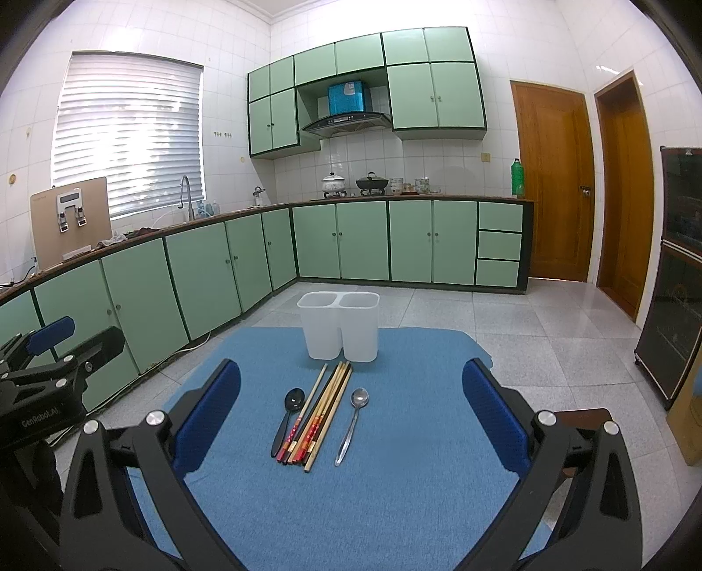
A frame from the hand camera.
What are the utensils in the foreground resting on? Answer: They are lying on a table covered with a blue cloth.
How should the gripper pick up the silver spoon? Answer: Grip it gently across the middle of its handle and lift it straight up, clear of the chopsticks.
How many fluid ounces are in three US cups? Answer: 24 fluid ounces
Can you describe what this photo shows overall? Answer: Robot grippers with blue pads reach over a table holding a white container, a bundle of chopsticks and two spoons. Behind it is a tiled room with green cabinets along the walls, a stove under a range hood, and a window with blinds. Two brown wooden doors are on the right.
Which is farther out, the black spoon at [287, 415] or the blue mat at [417, 439]? Tell me briefly. Answer: Probably the black spoon.
